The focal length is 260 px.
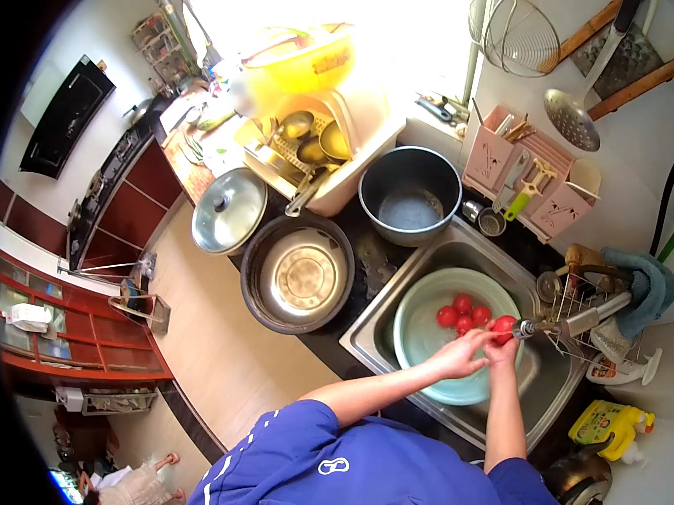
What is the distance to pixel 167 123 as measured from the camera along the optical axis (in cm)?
120.1

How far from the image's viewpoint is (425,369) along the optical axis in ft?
1.17

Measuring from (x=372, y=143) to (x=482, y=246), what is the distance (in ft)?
1.27

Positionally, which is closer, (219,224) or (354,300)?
(354,300)

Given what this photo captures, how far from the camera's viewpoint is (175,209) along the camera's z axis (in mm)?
1929

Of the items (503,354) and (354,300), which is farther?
(354,300)

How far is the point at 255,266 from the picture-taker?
0.65 meters

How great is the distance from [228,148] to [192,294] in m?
1.44

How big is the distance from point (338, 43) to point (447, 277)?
2.176ft

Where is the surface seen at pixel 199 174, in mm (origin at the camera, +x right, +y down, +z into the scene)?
(-567, -311, 908)

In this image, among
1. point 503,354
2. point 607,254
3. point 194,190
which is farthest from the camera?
point 194,190

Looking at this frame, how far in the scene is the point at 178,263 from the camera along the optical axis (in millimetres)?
1906

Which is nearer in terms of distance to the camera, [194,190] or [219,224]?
[219,224]

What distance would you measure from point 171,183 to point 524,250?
7.408ft

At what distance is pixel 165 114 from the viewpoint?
1.26 m

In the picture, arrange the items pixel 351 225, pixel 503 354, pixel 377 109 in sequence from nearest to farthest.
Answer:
pixel 503 354
pixel 377 109
pixel 351 225

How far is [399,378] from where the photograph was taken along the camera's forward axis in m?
0.35

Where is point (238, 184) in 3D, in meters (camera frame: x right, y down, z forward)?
(-0.296, -0.197, 0.705)

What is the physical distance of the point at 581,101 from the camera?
6.55 inches

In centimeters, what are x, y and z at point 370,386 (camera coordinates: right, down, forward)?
(4.2, 19.2, 33.3)

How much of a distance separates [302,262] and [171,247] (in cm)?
195.2

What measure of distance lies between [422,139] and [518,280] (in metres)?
0.46

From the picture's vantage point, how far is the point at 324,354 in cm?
76.3
